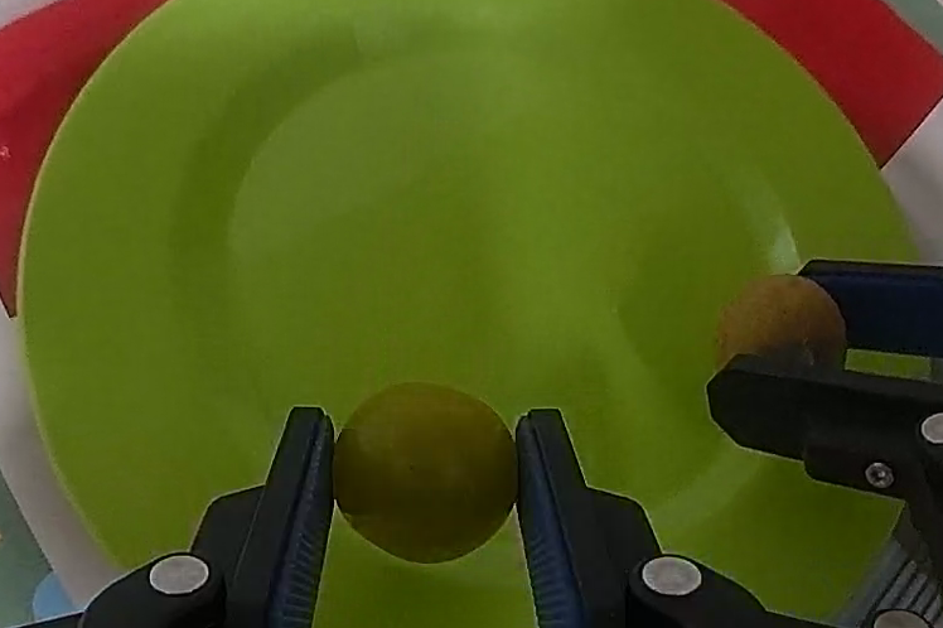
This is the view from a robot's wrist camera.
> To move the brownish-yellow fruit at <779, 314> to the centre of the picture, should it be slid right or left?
left
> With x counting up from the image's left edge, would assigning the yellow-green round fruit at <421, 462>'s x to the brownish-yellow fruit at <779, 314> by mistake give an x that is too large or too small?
too small
